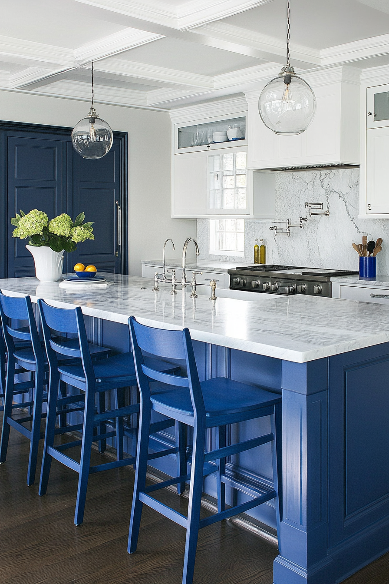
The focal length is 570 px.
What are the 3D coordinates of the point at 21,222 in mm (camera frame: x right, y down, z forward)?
(-1221, -491, 4035)

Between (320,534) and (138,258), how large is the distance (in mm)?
4868

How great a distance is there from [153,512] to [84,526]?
0.34 m

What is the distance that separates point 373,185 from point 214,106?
2.09m

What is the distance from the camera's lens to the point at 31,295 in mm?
3529

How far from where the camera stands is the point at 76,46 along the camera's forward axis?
15.1 ft

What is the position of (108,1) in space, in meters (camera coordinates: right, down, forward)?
(-0.50, -1.68, 3.32)

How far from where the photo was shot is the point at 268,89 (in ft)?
9.21

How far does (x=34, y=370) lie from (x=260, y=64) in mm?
3287

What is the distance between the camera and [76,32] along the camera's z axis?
426cm

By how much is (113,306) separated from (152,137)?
4.05 metres

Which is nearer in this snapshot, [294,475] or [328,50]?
[294,475]

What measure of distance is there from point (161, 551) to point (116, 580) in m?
0.26

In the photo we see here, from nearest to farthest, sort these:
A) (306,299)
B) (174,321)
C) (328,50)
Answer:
(174,321) < (306,299) < (328,50)

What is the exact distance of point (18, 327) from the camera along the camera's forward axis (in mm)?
4406

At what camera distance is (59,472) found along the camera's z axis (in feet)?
10.8

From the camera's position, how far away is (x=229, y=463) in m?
2.79

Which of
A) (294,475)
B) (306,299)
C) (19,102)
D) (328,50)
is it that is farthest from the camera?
(19,102)

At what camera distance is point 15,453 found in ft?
11.6

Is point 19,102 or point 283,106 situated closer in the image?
point 283,106

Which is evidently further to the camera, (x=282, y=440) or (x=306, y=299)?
(x=306, y=299)

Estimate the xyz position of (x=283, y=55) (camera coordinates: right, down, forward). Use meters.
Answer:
(0.68, -1.81, 4.38)

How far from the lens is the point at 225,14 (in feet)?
11.3
